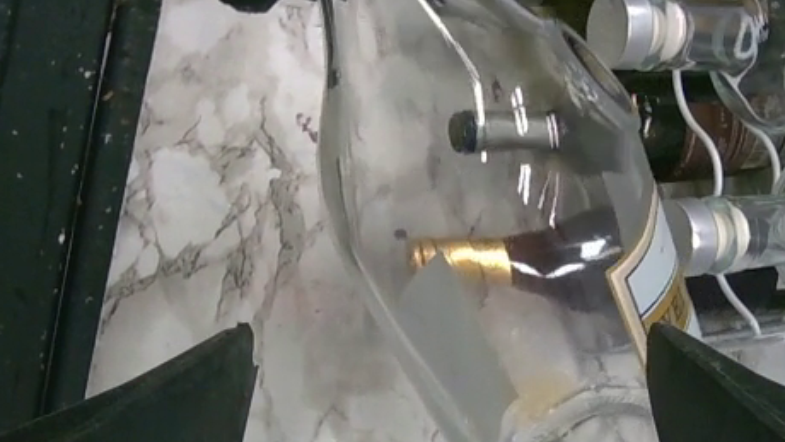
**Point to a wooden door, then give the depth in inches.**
I don't see the wooden door anywhere in the frame.

**Which direction, left or right, aligns the end effector with the bottle @ <502, 338>?**
right

